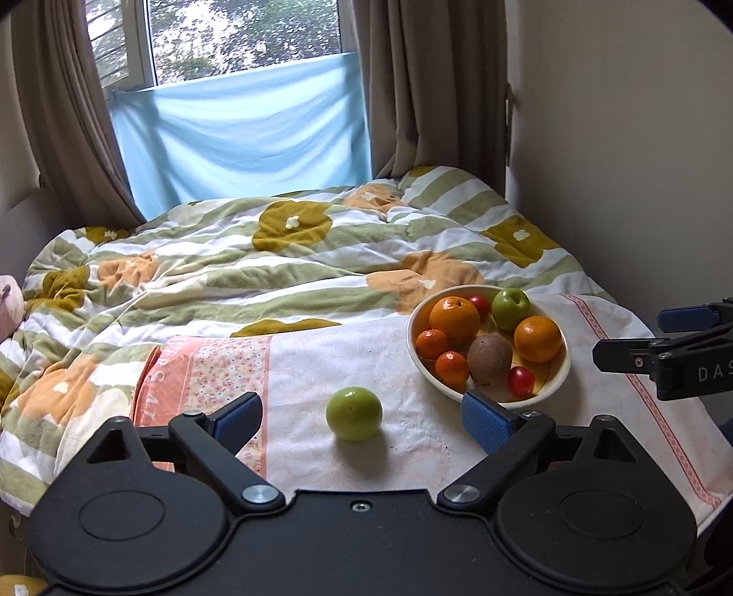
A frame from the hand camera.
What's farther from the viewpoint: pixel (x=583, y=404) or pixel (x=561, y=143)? pixel (x=561, y=143)
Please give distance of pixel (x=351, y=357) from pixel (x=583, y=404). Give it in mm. 289
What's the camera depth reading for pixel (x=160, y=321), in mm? 794
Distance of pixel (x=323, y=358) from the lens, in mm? 414
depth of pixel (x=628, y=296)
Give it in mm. 812
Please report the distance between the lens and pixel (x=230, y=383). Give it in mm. 390
